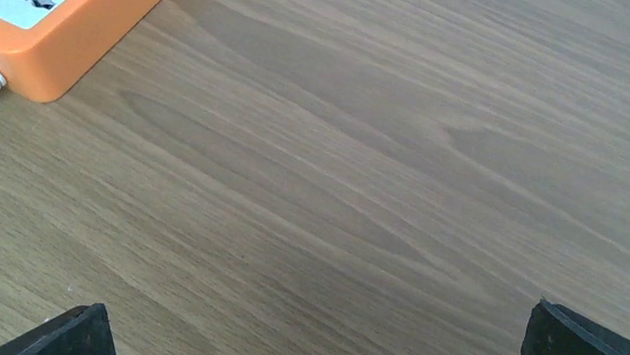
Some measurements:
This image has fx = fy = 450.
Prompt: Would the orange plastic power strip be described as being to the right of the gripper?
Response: no

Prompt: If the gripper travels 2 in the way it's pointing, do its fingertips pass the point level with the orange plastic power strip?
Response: no

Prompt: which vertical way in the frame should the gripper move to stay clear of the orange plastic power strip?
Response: down

